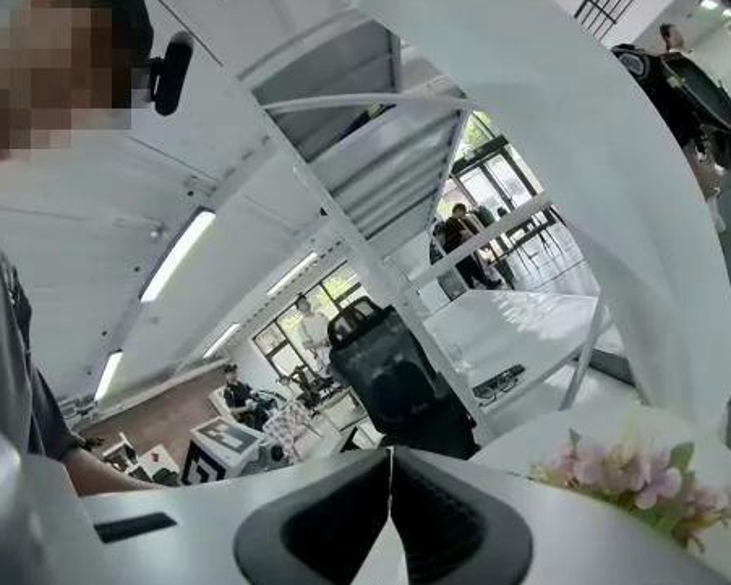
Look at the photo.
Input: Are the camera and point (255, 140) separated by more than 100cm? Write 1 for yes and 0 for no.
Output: 1
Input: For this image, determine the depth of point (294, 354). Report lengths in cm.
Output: Depth: 446cm.
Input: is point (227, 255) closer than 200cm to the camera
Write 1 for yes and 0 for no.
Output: 0
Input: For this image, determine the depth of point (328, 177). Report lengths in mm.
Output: I'd say 735mm.
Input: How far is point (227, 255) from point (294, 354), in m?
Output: They're about 2.11m apart.
